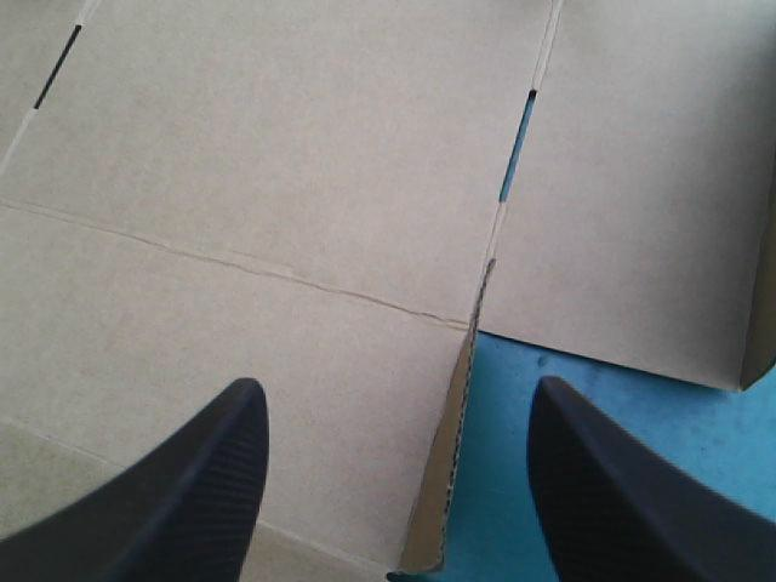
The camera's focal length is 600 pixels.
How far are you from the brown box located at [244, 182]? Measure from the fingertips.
Looks like 21.2 centimetres.

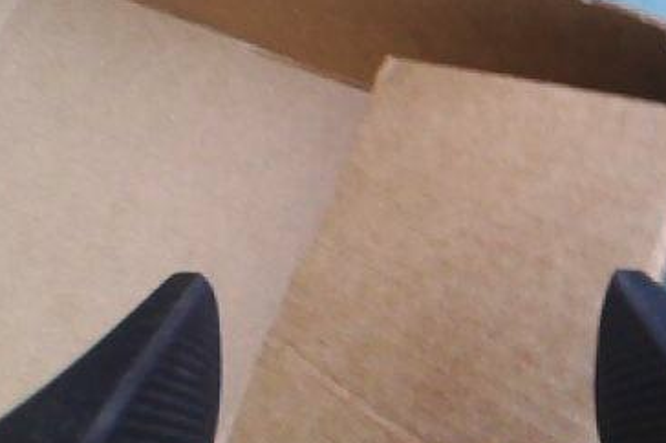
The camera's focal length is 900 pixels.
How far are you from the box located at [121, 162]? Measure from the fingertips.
Looks like 24.2 centimetres.

